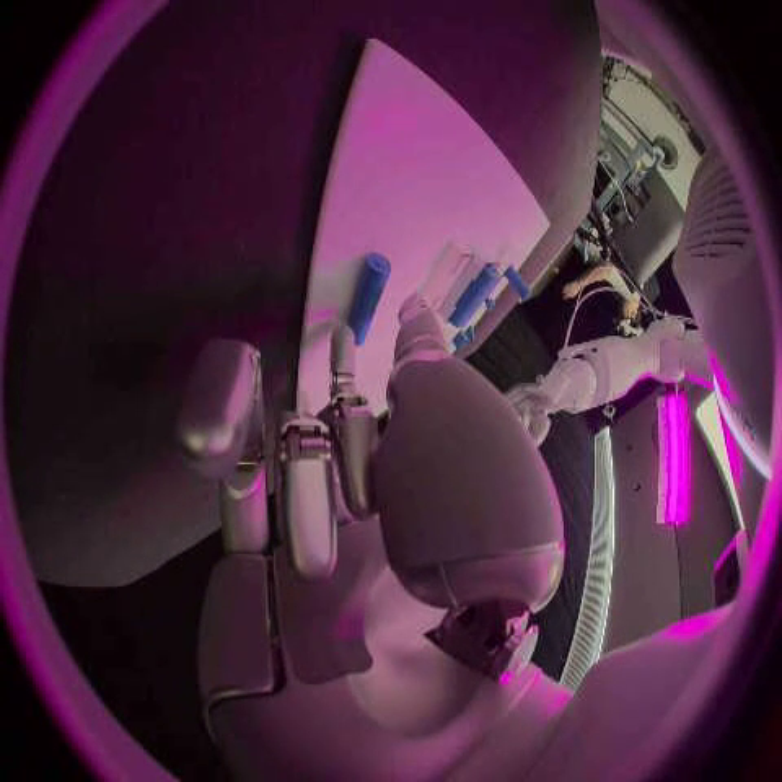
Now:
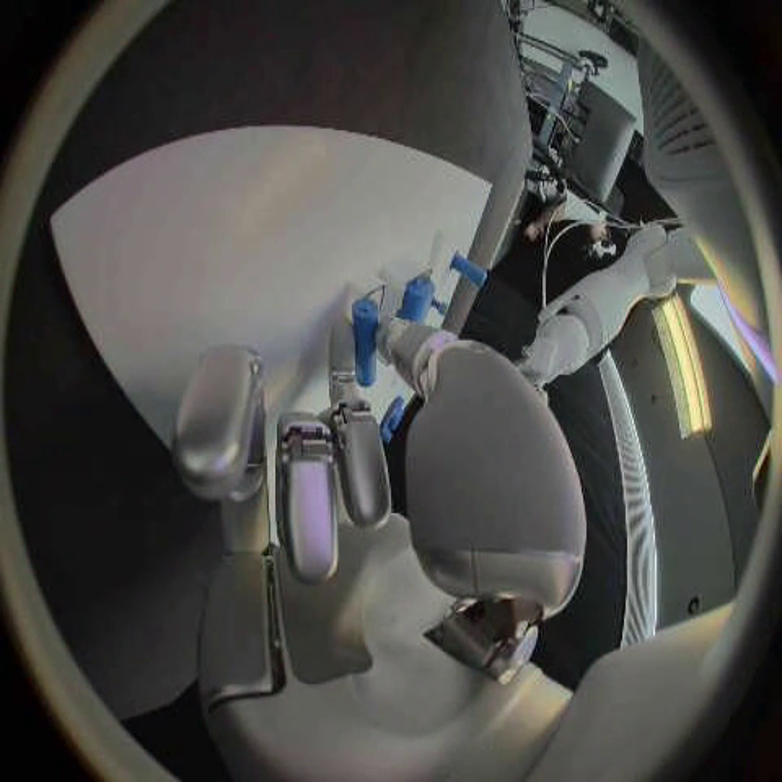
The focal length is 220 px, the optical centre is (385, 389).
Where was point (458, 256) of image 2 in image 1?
[512, 268]
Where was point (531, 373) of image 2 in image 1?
[541, 397]
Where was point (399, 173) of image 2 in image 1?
[505, 184]
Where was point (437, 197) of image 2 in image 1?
[516, 214]
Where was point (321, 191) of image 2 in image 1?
[469, 169]
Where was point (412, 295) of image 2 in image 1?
[487, 273]
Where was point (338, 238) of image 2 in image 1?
[462, 205]
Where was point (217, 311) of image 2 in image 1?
[396, 197]
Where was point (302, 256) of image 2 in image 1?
[444, 201]
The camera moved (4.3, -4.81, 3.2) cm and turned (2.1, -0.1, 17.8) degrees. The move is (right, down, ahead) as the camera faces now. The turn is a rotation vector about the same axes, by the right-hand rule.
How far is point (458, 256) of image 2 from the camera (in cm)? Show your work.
Same point in image 1: (512, 268)
Lens distortion: too large to triangulate
Depth by eye ≈ 22.9 cm
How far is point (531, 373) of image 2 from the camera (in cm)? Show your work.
Same point in image 1: (541, 397)
Lens distortion: too large to triangulate
Depth by eye ≈ 34.7 cm
